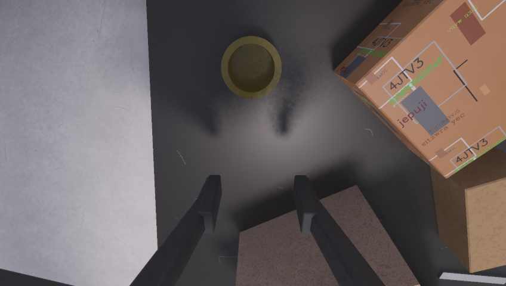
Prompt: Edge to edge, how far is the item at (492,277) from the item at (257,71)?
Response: 261 millimetres

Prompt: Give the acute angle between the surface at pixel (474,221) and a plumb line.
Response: 90 degrees

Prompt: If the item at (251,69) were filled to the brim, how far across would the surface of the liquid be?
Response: 28 millimetres

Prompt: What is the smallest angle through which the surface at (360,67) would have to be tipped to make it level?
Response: 90 degrees

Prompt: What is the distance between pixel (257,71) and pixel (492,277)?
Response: 317 millimetres

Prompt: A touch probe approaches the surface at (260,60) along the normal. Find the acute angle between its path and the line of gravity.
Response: 0 degrees

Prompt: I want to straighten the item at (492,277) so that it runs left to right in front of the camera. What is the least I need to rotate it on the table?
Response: 6 degrees

